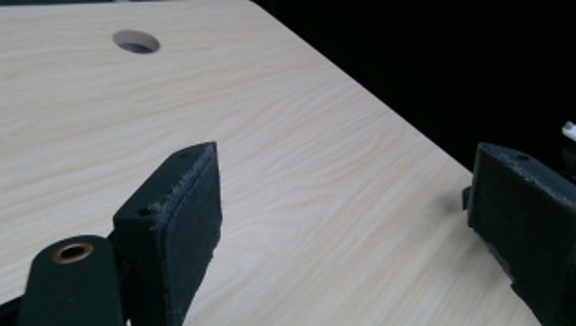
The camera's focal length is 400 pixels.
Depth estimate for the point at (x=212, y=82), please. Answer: about 17.6 inches
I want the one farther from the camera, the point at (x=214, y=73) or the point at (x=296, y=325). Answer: the point at (x=214, y=73)
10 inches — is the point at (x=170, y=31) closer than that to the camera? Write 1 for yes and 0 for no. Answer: 0
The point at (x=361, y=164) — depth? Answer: about 17.1 inches
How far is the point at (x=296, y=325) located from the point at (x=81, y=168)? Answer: about 7.8 inches
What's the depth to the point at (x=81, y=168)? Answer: about 12.2 inches
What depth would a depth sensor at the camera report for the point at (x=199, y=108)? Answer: about 16.0 inches
